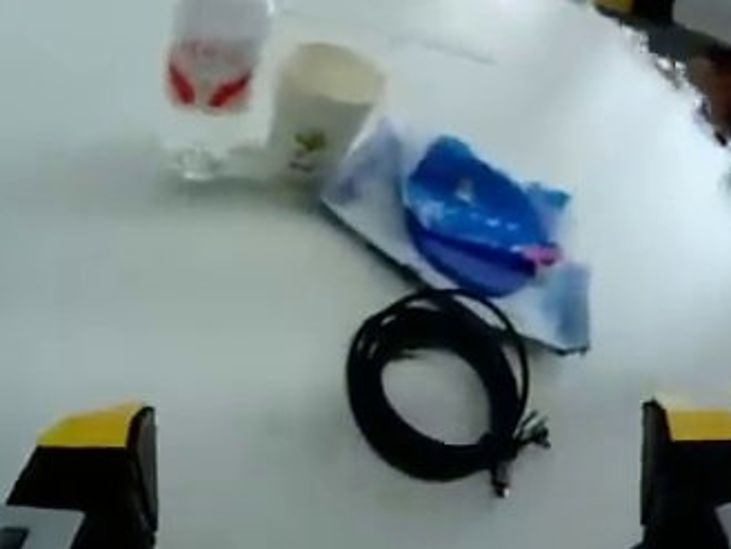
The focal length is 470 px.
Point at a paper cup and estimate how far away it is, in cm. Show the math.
Location: (329, 85)
Edges: (277, 173), (349, 50)
Size in the image = √((349 - 277)² + (173 - 50)²) = 143 px
Real size ≈ 9.7 cm
Depth = focal length · real size / size in the image = 470 · 9.7 / 143 = 31.9 cm
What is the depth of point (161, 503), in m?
0.164
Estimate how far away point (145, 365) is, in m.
0.204
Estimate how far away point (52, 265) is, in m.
0.213
